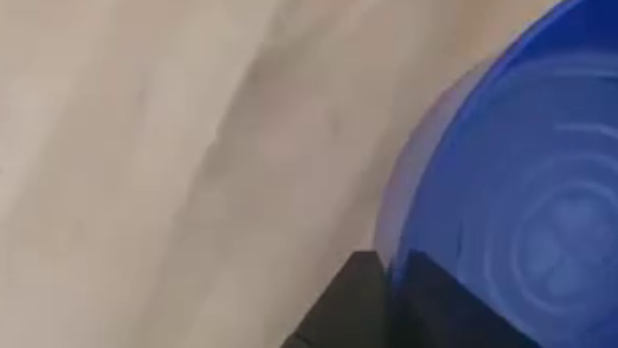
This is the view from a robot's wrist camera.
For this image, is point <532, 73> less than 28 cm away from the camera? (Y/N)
Y
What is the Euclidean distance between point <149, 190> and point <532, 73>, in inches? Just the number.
4.5
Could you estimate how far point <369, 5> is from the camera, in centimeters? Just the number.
20.5
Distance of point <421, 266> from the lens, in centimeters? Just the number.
9.7
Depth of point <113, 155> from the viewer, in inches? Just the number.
7.7
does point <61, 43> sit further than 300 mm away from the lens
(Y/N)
N
